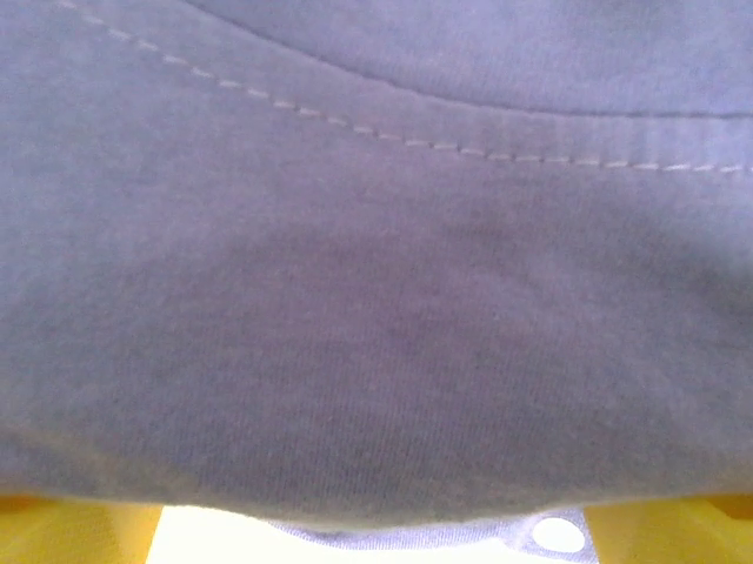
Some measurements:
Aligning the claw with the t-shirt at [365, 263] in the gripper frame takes 0.002 m left and 0.034 m up.
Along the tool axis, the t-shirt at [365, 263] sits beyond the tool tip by 0.019 m.
